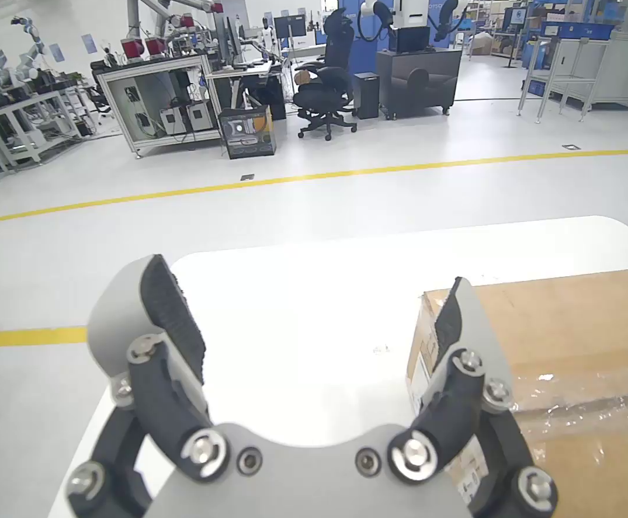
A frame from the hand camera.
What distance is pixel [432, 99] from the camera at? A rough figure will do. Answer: about 329 centimetres
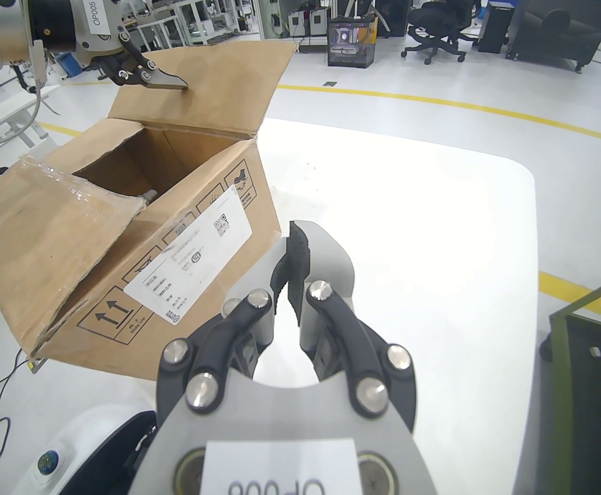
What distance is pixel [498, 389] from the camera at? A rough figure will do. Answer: about 20 centimetres
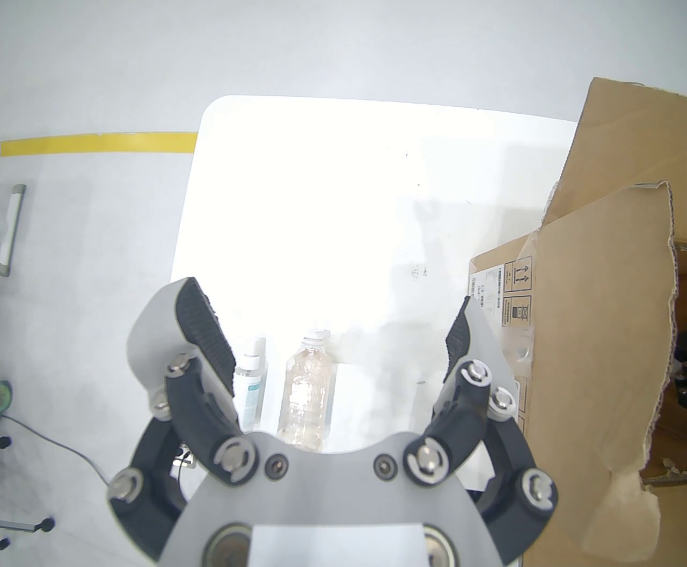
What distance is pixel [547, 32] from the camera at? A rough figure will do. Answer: about 102 centimetres
